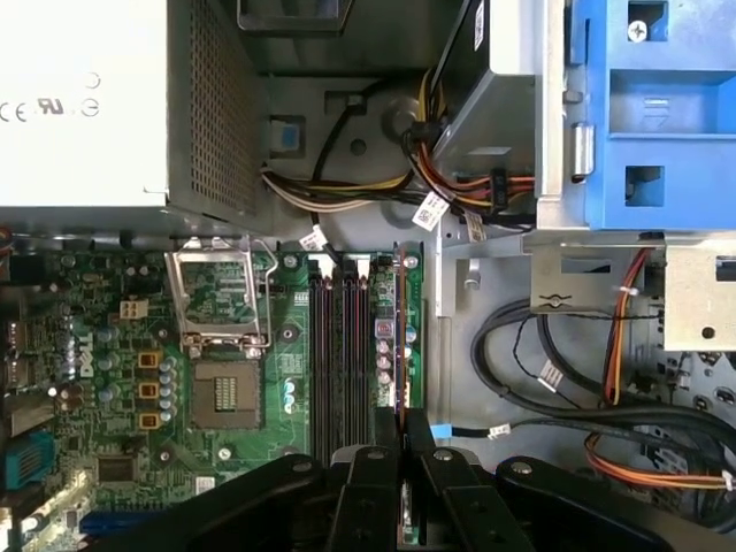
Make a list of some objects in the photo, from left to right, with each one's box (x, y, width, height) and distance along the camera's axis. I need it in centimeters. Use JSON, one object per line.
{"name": "green computer motherboard", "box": [9, 251, 414, 300], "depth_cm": 27.4}
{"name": "multicolored wire bundle", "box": [261, 71, 273, 145], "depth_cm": 26.8}
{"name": "black cable", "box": [310, 79, 83, 188], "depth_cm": 27.7}
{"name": "black cable", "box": [470, 301, 266, 231], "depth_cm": 23.5}
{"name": "black cable", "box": [537, 315, 66, 81], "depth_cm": 26.0}

